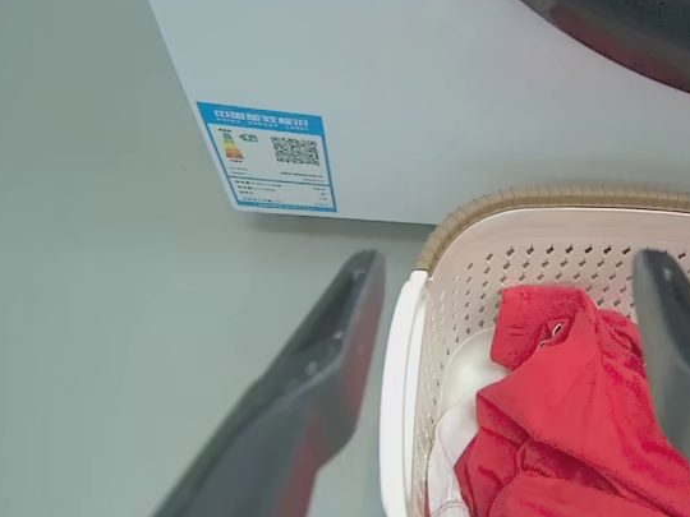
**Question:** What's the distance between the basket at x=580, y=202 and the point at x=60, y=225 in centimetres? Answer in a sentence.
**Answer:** Taking depth into account, the basket at x=580, y=202 and the point at x=60, y=225 are 38.8 centimetres apart.

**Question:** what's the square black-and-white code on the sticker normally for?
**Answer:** It's scanned with a phone or reader to pull up information.

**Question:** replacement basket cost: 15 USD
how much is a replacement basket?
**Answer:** 15 USD

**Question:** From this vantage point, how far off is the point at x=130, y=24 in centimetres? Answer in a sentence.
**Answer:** The distance between the lens and the point at x=130, y=24 is 63.3 centimetres.

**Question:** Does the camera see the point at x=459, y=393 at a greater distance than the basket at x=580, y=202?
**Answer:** Yes

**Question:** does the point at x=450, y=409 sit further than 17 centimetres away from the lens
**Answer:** Yes

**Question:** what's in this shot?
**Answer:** A gripper's dark fingers are over a light plastic basket holding red and white fabric, next to a white appliance with a blue-and-white label.

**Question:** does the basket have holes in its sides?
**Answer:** Yes, its sides are perforated with small holes.

